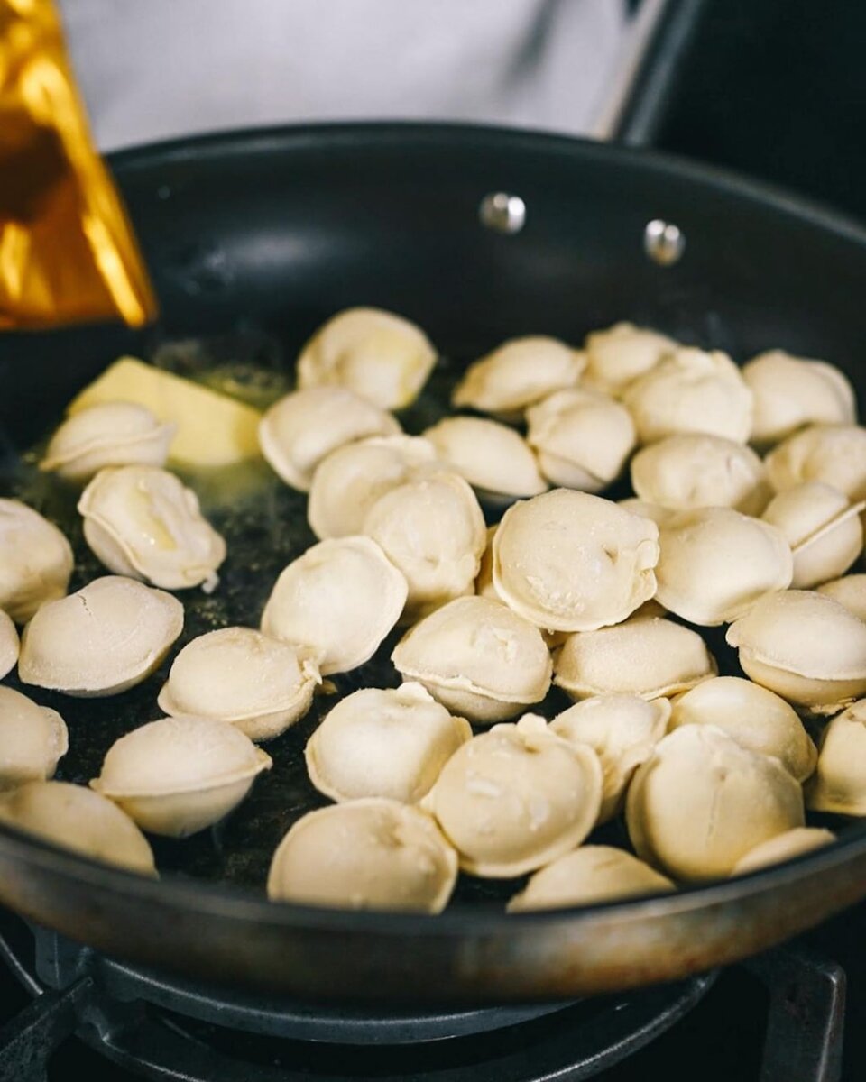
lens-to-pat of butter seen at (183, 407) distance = 49.6 cm
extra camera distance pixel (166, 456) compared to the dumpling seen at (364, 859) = 12.3 cm
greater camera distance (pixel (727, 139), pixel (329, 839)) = Pixel (727, 139)
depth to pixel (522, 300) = 55.3 cm
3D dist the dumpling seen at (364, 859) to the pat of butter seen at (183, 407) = 17.3 cm
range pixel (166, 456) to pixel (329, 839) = 15.1 cm
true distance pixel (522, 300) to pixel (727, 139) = 10.6 cm
